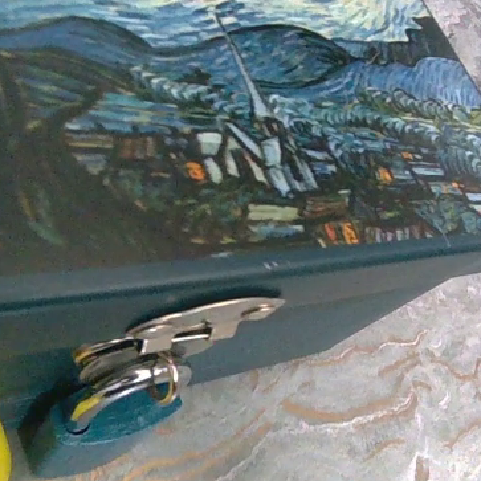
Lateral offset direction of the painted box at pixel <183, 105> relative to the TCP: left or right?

left

